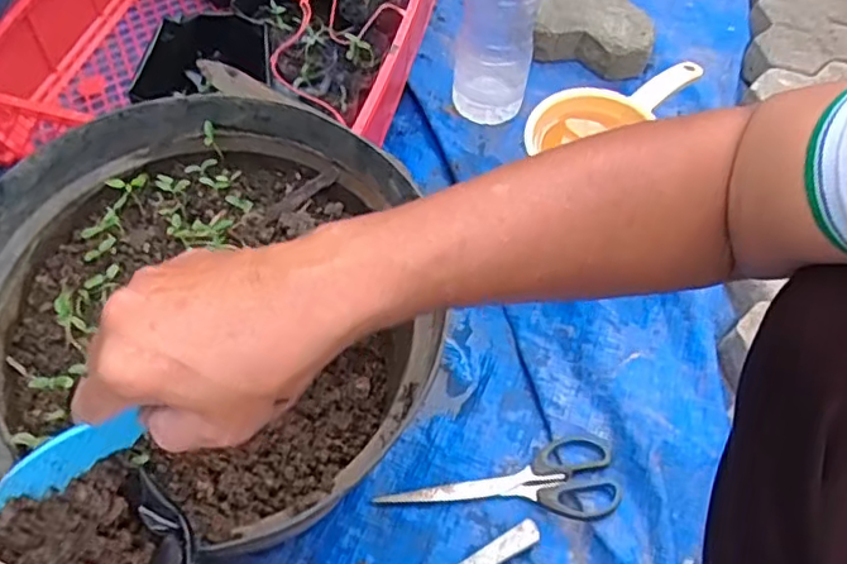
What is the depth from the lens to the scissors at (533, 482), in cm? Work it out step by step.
Edge pixels: (373, 499), (621, 499)
Actual size across the line of sight ≈ 21.3 cm
Size in pixels = 621 - 373 = 248 px
Focal length ≈ 740 px
Distance from the camera = focal length · actual size / size in pixels = 740 · 21.3 / 248 = 63.6 cm
